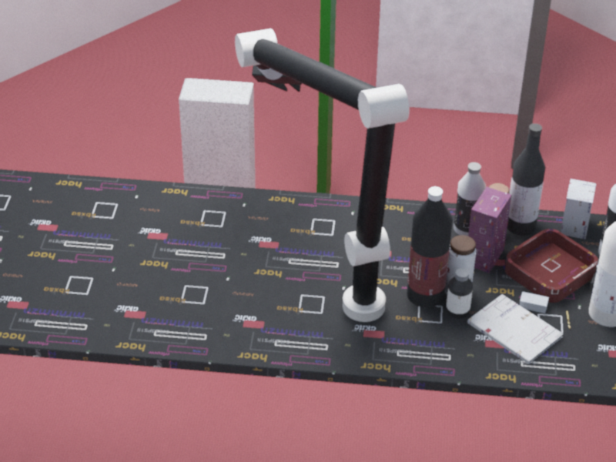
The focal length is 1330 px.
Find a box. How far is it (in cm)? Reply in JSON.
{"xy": [489, 227], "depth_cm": 305.9}
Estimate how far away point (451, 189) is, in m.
4.879
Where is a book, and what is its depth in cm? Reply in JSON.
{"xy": [515, 329], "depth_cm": 299.2}
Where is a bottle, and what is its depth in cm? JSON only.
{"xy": [467, 198], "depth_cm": 316.5}
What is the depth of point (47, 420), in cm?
402.2
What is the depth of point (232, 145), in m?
4.160
